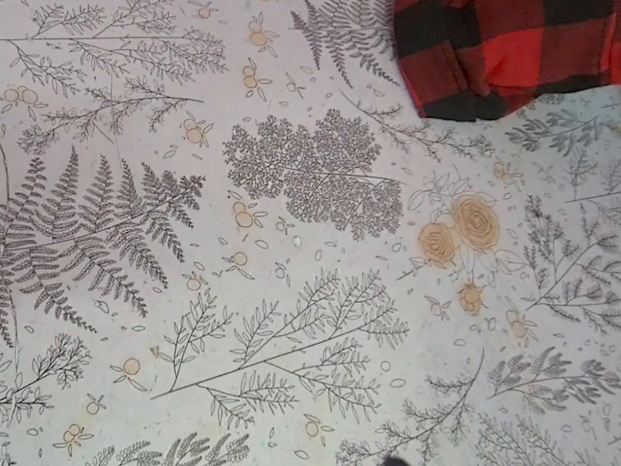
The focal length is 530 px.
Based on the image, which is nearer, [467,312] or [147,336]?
[147,336]

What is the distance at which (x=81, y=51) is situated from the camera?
0.30 metres

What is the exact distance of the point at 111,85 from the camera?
0.31m

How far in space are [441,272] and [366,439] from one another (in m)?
0.12

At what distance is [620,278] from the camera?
0.46 m

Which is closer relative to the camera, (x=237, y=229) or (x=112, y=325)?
(x=112, y=325)

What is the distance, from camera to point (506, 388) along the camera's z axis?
38.0 cm

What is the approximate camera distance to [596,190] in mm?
477

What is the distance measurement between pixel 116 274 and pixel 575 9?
12.67 inches

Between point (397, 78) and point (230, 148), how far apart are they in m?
0.15

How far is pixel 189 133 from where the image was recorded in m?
0.32

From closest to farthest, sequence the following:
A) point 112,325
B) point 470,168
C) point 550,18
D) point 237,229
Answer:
1. point 112,325
2. point 237,229
3. point 550,18
4. point 470,168

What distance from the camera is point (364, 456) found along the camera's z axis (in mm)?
321

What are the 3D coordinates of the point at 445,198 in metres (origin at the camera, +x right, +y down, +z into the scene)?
(0.089, -0.024, 0.404)

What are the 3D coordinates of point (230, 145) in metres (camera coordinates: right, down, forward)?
(-0.053, -0.052, 0.334)

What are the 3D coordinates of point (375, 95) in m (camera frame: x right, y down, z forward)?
(0.043, -0.095, 0.403)

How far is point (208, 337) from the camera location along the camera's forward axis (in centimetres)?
29.4

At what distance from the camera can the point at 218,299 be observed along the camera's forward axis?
30.2 cm

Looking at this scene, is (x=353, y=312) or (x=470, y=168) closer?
(x=353, y=312)

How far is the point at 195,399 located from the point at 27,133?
168 mm

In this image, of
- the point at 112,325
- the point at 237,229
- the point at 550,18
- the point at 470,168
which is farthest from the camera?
the point at 470,168

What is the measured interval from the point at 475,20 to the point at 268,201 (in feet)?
0.60

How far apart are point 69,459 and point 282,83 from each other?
0.833 ft
